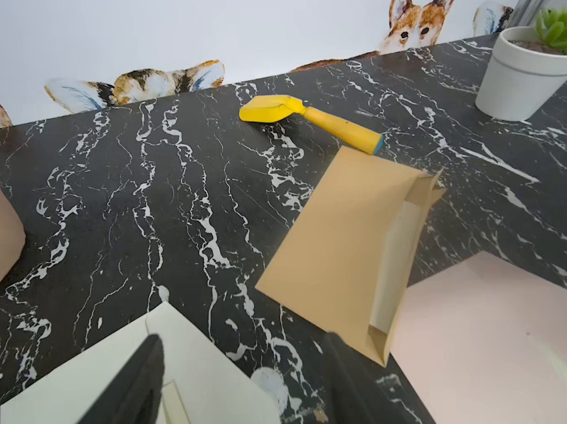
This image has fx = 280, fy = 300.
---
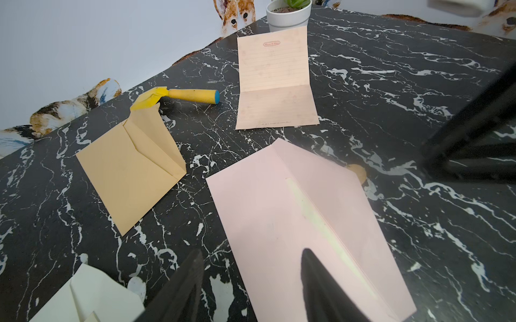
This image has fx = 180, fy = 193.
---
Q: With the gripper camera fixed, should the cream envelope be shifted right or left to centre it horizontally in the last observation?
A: right
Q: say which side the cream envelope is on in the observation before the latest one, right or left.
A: right
